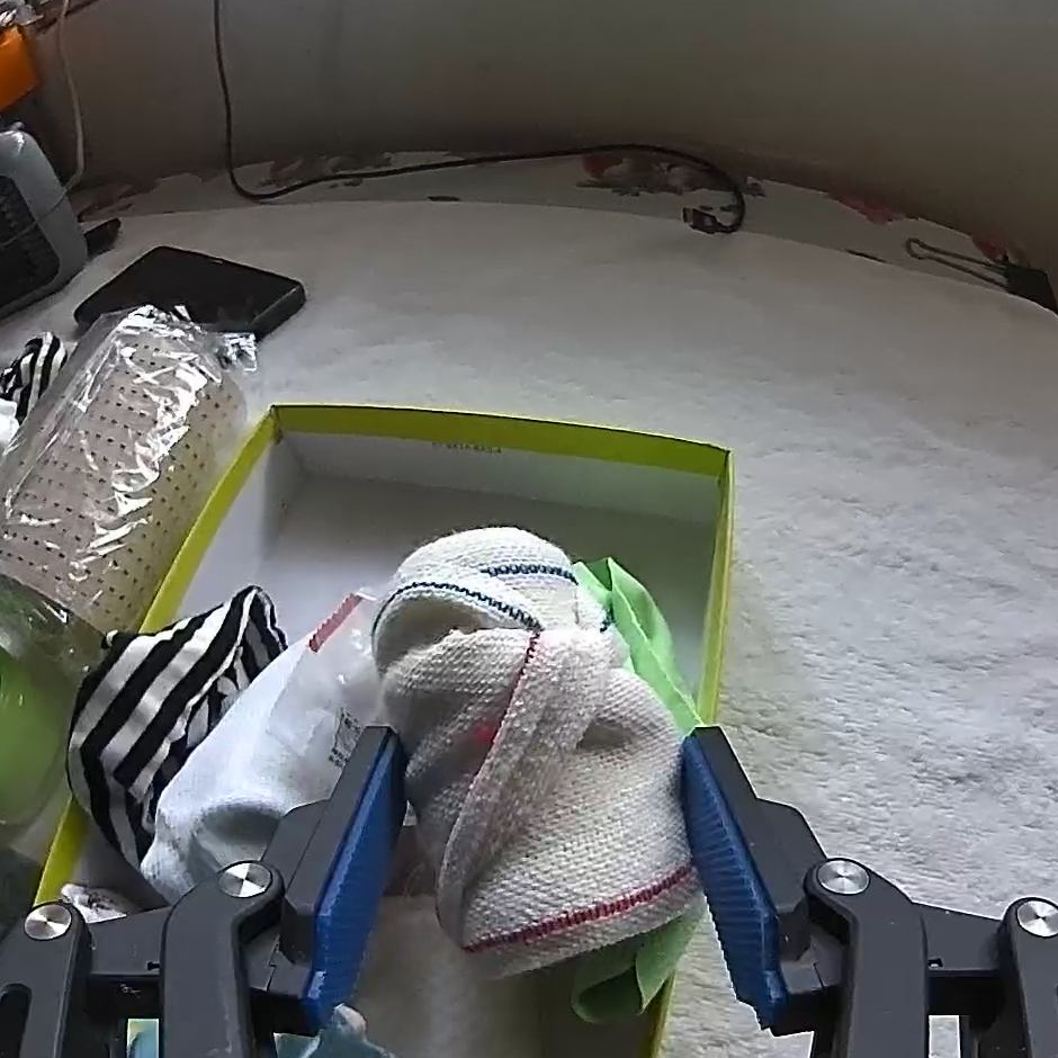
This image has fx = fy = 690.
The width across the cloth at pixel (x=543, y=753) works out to 4.4 centimetres.
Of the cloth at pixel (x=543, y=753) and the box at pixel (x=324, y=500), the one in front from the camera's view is the cloth.
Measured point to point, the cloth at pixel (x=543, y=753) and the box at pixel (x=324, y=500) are 15.7 centimetres apart.
